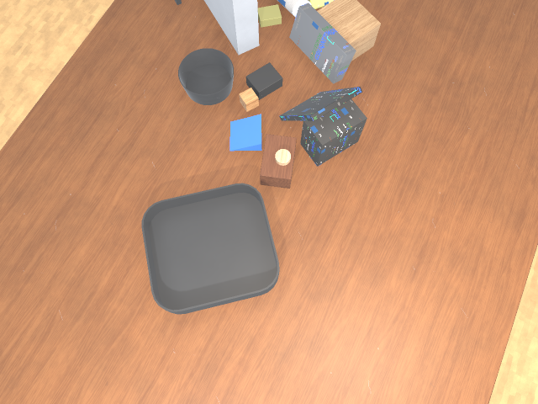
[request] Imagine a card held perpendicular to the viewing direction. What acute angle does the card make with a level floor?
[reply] ~19 degrees.
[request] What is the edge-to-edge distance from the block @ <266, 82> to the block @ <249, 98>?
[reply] ~6 millimetres.
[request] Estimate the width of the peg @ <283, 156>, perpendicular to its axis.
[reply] ~30 millimetres.
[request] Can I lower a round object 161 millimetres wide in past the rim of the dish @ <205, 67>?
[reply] No.
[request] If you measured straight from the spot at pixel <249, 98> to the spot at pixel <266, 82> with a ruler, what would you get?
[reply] ~53 millimetres.
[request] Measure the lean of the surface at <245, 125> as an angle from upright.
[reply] ~65 degrees.
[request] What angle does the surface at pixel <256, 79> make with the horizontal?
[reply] ~1 degree.
